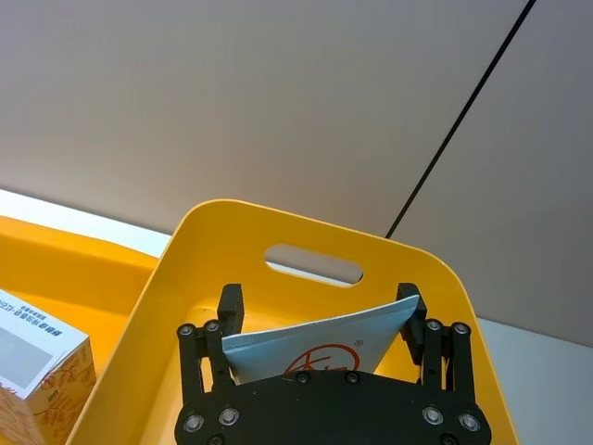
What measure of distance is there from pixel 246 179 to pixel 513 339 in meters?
0.338

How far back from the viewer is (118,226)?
365mm

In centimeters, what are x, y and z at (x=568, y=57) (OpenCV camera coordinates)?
(17.3, -10.5, 23.1)

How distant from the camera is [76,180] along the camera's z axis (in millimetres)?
345

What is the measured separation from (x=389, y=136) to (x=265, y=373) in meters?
0.204

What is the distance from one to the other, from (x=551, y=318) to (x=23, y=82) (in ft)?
1.812

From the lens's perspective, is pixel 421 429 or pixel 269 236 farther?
pixel 269 236

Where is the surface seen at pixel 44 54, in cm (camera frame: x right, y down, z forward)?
(-18.8, -12.5, 26.7)

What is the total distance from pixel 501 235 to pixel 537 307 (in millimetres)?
120

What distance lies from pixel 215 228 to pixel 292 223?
0.056 m

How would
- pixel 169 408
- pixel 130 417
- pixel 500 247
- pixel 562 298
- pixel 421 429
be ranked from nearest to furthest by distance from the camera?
1. pixel 421 429
2. pixel 130 417
3. pixel 169 408
4. pixel 500 247
5. pixel 562 298

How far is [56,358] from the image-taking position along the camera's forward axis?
0.551 ft

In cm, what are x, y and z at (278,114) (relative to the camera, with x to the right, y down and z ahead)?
(-1.5, -8.3, 27.9)

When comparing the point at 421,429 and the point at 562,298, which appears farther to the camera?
the point at 562,298

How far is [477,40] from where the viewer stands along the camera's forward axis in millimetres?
230

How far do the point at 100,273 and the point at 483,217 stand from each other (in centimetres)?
31.5

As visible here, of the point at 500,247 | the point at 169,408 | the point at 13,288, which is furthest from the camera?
the point at 500,247

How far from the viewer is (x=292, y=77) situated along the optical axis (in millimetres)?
259

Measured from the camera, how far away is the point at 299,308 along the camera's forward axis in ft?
1.051

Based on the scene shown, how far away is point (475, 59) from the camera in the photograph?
23.8cm

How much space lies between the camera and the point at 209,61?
25.8cm

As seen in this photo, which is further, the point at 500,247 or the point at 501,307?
the point at 501,307

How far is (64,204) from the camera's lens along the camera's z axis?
367 mm
